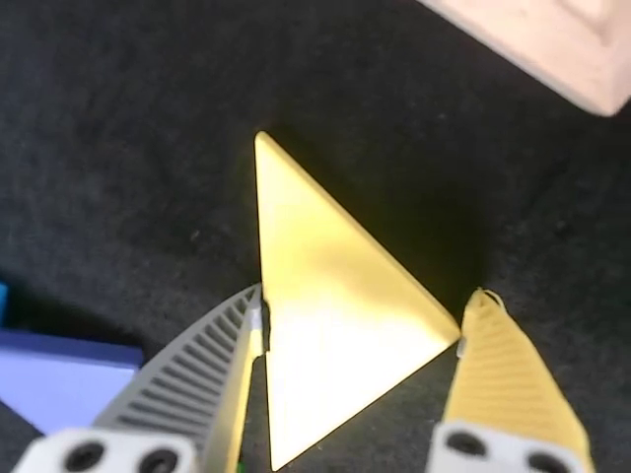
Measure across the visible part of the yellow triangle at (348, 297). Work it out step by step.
Actual size ≈ 3.8 cm
Edges: (268, 301), (429, 293)
Apparent size = sqrt((429 - 268)^2 + (301 - 293)^2) = 161 px
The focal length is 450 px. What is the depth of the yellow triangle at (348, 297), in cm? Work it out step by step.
Distance from the camera = focal length * actual size / apparent size = 450 * 3.8 / 161 = 10.6 cm
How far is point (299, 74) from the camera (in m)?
0.093
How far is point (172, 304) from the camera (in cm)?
11.8
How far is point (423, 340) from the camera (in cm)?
10.5
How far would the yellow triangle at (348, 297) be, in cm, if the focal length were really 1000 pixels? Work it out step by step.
Distance from the camera = focal length * actual size / apparent size = 1000 * 3.8 / 161 = 23.6 cm
